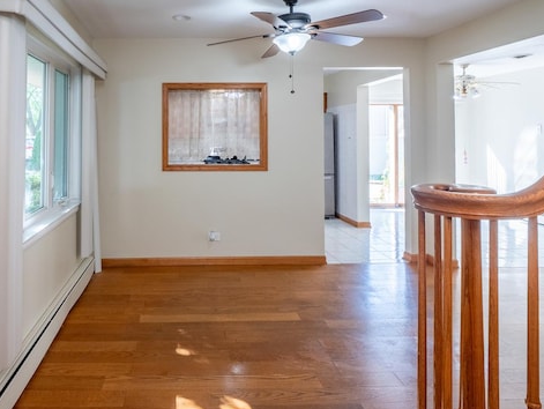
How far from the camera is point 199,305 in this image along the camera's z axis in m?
3.42

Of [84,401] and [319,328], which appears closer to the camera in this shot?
[84,401]

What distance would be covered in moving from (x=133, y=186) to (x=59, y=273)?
1.44 metres

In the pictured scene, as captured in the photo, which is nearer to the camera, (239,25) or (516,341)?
(516,341)

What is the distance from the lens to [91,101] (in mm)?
3725

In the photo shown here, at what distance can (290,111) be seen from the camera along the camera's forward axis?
453 cm

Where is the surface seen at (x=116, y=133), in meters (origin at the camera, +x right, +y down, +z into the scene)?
(-1.72, -0.78, 4.29)

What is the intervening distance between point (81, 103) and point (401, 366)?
3.38 meters

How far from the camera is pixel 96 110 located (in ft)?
13.7

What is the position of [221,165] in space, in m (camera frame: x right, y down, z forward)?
(-0.57, -0.44, 4.49)

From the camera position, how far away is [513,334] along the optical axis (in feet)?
10.0

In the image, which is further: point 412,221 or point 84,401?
point 412,221

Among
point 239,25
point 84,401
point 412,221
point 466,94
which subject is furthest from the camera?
point 466,94

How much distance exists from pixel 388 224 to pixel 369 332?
440cm

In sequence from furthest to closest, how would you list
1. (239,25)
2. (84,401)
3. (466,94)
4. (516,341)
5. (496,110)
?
1. (496,110)
2. (466,94)
3. (239,25)
4. (516,341)
5. (84,401)

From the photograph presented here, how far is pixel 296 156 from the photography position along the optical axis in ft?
15.1

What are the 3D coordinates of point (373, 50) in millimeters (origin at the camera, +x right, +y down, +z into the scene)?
(1131, -1735, 4559)

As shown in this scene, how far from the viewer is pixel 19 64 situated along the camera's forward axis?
1.84m

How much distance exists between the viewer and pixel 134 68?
426 centimetres

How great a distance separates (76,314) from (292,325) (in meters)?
1.67

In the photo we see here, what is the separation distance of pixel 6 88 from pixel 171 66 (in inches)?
108

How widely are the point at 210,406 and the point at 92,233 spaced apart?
2577 millimetres

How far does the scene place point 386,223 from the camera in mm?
7286
